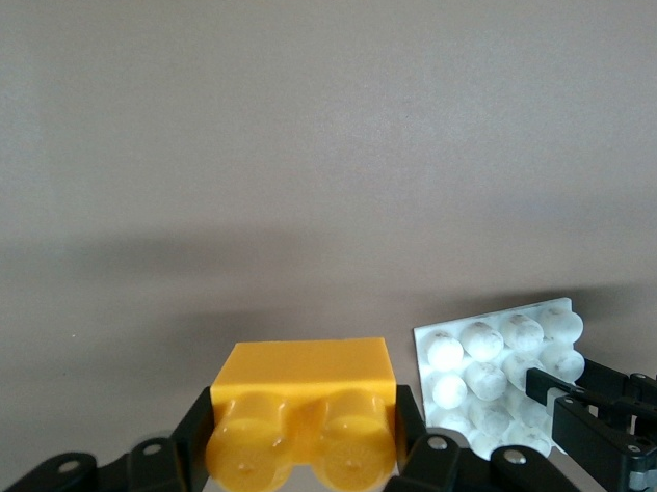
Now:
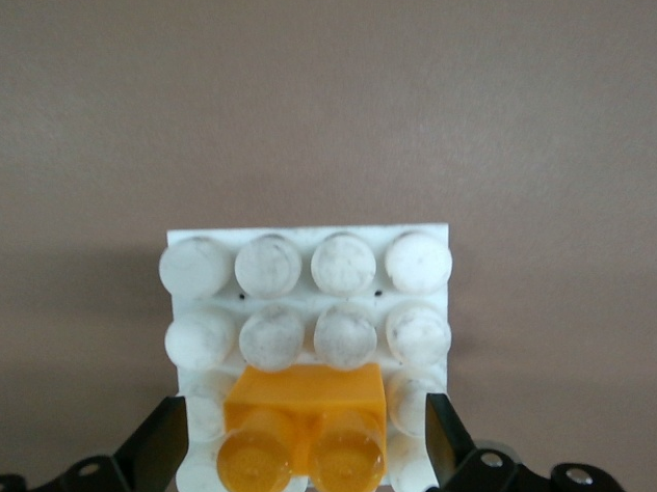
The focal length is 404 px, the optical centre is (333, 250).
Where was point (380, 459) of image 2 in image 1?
moved
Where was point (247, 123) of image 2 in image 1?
[456, 261]
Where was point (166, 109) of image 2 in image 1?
[409, 260]
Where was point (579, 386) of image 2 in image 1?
[643, 372]
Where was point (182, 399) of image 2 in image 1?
on the gripper
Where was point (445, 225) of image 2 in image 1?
[568, 300]
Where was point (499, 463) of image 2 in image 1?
on the gripper
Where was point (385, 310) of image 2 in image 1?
[541, 352]
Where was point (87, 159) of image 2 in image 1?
[363, 295]
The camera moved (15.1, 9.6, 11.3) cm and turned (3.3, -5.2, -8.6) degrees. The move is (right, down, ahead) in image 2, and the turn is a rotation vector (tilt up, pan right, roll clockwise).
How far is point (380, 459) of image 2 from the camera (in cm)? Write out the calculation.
Same point in image 1: it moved, so can't triangulate
Depth by eye ≈ 13.2 cm
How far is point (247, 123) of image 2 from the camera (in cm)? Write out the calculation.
Same point in image 1: (456, 261)
Lens distortion: small
Without the rotation = (456, 261) rotated by (-3.3, 5.2, 8.6) degrees = (493, 307)
Shift in x = 493 − 247 = 246 px
Pixels from centre = 493 − 333 = 160 px
Depth = (focal length × move right − pixels from centre × move ahead) / shift = (404 × 15.1 − 160 × 11.3) / 246 = (6100.4 − 1808) / 246 = 4292.4 / 246 = 17.4 cm
